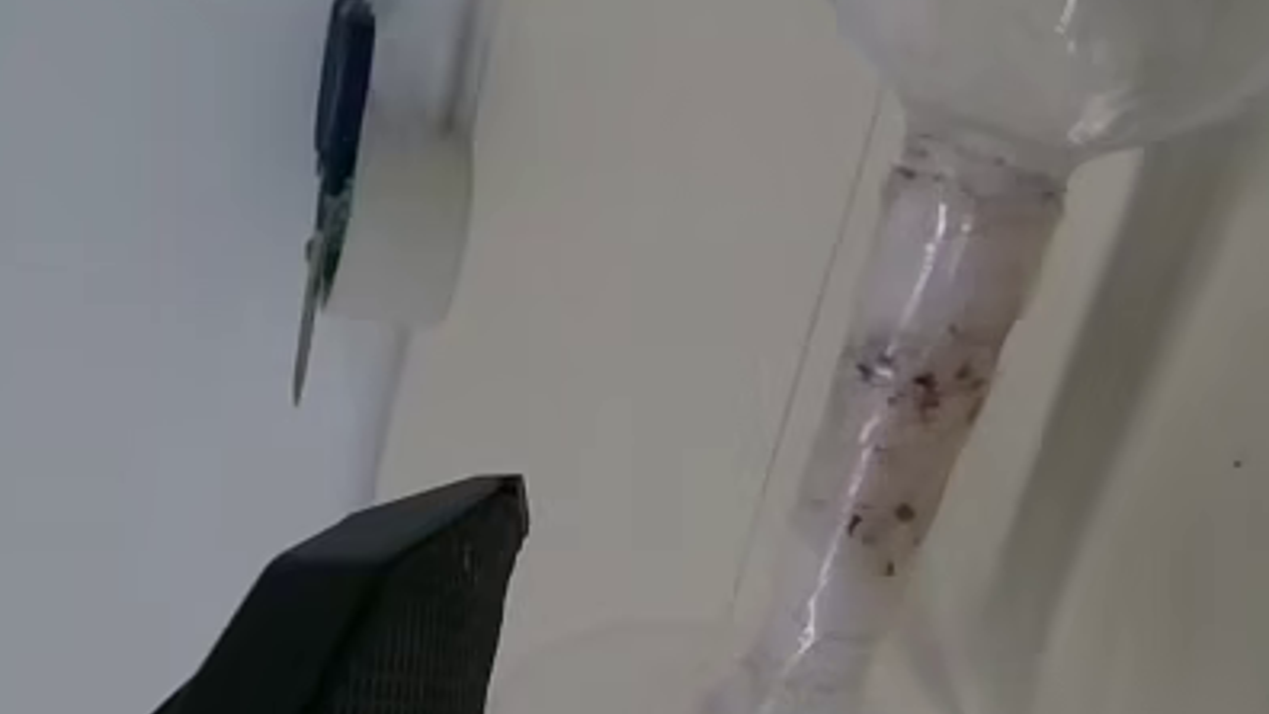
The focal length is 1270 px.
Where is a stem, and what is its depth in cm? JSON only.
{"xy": [969, 222], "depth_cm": 12.2}
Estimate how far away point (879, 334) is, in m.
0.130
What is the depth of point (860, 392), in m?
0.135
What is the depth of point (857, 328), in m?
0.134
